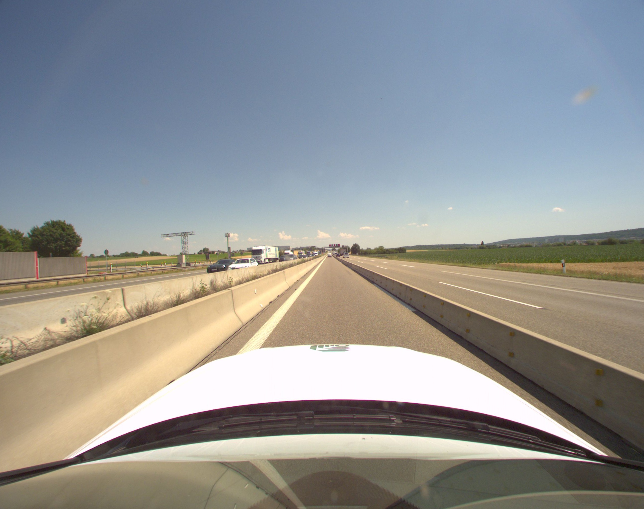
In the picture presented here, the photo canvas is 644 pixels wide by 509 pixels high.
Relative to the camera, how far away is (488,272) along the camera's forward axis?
1863 centimetres

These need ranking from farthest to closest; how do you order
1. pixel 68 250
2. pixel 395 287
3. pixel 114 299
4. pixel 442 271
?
1. pixel 68 250
2. pixel 442 271
3. pixel 395 287
4. pixel 114 299

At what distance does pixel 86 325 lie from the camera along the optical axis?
4.80 meters

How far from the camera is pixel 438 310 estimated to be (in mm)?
5344

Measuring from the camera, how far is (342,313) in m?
6.28

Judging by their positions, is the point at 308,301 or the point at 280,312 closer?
the point at 280,312

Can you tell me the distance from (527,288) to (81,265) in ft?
140

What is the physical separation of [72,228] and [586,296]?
7517 cm

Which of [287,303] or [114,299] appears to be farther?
[287,303]

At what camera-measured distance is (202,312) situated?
3902mm

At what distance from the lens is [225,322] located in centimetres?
461

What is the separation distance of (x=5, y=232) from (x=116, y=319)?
170 ft

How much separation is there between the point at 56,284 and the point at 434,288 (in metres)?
27.8

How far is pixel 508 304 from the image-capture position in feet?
23.3

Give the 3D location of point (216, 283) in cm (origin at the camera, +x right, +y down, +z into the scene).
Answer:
(-476, 130, 1043)

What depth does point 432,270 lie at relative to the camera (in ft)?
68.3

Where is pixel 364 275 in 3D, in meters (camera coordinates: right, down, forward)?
(2.60, 1.57, 16.69)

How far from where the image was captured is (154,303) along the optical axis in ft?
21.0

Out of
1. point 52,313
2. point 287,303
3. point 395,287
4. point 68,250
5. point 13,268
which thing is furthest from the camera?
point 68,250

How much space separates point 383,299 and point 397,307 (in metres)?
1.16

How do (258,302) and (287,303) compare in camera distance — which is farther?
(287,303)

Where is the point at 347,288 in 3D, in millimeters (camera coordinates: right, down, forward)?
(935, 1545, 10696)

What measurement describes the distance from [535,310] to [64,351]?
8.74m
